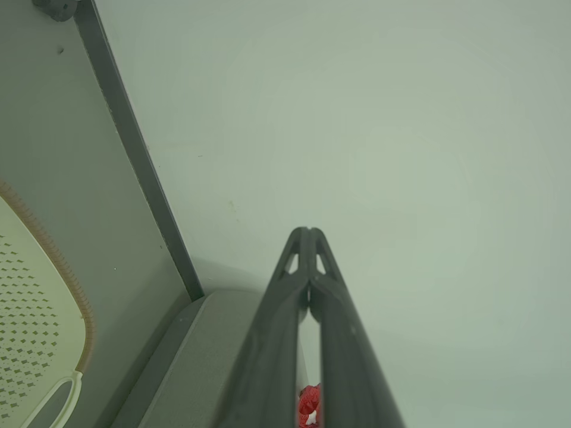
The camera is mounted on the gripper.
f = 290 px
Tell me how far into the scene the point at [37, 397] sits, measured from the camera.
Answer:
341 millimetres
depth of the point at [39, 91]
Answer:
487 millimetres
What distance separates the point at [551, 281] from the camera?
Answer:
650 millimetres
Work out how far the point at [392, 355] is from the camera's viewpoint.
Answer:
889 millimetres
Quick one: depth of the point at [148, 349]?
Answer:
716 millimetres
